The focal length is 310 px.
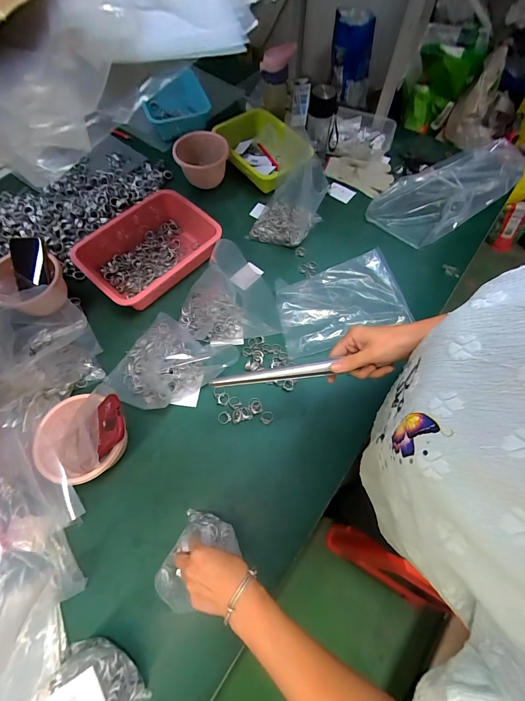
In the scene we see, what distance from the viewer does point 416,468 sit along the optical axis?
22.6 centimetres

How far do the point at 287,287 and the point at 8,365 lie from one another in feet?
1.997

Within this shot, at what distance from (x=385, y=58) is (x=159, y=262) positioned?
7.926 ft

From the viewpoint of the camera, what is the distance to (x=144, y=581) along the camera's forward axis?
1.656 ft

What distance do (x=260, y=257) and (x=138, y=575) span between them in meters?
0.720

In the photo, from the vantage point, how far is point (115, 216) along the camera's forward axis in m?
0.813

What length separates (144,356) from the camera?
0.664 m

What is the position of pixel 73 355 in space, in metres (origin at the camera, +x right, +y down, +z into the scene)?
(-0.398, 0.013, 0.648)

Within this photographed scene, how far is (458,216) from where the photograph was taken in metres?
0.814

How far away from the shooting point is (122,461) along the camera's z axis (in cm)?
56.3

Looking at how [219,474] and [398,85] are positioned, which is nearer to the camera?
[219,474]

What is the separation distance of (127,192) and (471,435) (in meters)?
0.978

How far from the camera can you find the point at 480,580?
0.182 meters

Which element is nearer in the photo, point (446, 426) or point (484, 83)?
point (446, 426)

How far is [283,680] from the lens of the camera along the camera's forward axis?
0.286m

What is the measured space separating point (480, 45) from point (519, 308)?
207.3 cm

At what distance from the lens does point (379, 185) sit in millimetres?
938

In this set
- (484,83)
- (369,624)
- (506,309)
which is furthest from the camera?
(484,83)

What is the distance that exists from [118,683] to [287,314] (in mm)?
671

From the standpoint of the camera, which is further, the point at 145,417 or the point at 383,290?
the point at 383,290

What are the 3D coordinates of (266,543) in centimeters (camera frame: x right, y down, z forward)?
(0.7, 34.8, 53.7)

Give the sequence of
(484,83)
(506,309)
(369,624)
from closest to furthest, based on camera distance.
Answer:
(506,309) → (369,624) → (484,83)

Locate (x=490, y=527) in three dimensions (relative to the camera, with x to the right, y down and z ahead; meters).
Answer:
(0.133, 0.104, 0.174)
